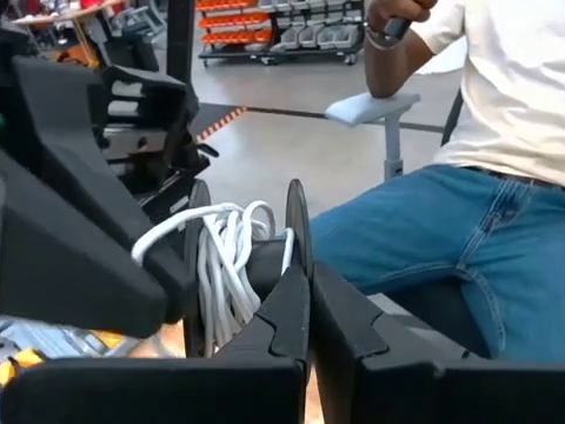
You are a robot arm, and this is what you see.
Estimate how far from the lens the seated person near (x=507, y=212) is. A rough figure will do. 64 cm.
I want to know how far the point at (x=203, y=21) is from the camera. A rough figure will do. 375 cm.
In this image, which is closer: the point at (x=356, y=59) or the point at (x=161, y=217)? The point at (x=161, y=217).
